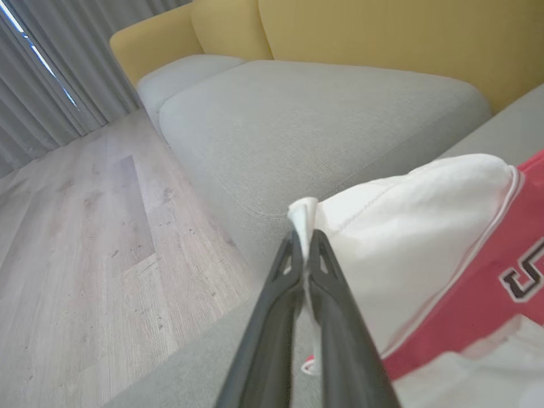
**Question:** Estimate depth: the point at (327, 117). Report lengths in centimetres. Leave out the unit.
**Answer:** 54.8

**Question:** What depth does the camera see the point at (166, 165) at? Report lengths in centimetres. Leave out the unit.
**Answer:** 163.8

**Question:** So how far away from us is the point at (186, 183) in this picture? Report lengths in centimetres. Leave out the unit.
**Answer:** 138.7

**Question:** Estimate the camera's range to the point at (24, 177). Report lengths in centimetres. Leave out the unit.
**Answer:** 249.4

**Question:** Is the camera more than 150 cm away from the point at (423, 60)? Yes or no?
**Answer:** no

